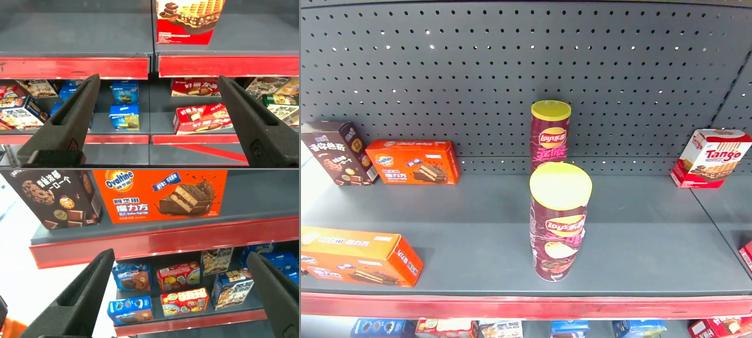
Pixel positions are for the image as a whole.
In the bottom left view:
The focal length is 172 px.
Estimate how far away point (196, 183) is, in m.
0.241
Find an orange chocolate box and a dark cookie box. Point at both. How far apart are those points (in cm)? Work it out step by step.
Orange chocolate box: pixel (162, 193), depth ≈ 25.3 cm
Dark cookie box: pixel (55, 196), depth ≈ 24.9 cm
Difference across the image ≈ 15.8 cm
Depth difference = 25.3 − 24.9 = 0.4 cm
Distance = √(difference across the image² + depth difference²) = √(15.8² + 0.4²) = 15.8 cm
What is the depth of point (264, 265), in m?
0.108
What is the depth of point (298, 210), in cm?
27.8
